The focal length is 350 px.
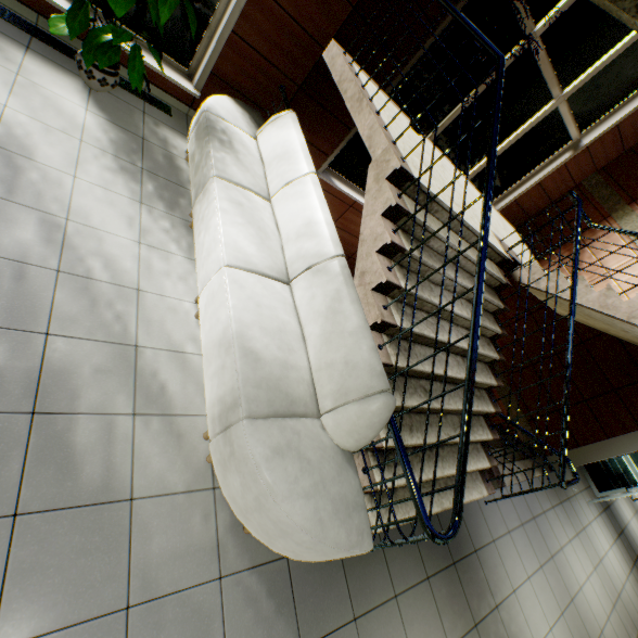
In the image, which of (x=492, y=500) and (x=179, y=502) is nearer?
(x=179, y=502)

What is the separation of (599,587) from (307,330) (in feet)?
21.7

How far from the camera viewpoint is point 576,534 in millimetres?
5716

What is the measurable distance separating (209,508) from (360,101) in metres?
3.86

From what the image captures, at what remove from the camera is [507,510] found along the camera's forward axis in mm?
4623

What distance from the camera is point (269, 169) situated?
3695mm

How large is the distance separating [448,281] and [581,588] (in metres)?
5.06

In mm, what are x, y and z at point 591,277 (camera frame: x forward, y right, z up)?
(6782, 5410, 825)

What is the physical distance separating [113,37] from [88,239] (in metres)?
1.83

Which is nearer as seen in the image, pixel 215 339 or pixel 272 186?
pixel 215 339

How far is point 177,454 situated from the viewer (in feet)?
7.42

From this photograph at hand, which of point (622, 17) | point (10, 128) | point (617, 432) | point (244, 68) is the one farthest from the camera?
point (617, 432)

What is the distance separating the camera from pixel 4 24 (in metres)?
3.32

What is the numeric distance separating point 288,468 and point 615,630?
6501 millimetres

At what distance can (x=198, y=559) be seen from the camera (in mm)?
2014

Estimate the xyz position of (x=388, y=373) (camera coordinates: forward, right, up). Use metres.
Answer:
(3.13, 0.64, -0.50)

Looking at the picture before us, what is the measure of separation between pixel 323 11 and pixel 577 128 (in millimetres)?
5180

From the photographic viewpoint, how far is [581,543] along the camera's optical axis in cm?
565

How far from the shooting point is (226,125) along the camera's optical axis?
12.4ft

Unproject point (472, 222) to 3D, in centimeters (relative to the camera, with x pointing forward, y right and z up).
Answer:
(408, 181, 113)

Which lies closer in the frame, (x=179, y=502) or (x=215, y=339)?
(x=179, y=502)

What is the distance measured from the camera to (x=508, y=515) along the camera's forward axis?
457 cm

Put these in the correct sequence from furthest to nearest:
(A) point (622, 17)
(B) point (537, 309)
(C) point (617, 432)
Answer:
(B) point (537, 309) > (C) point (617, 432) > (A) point (622, 17)
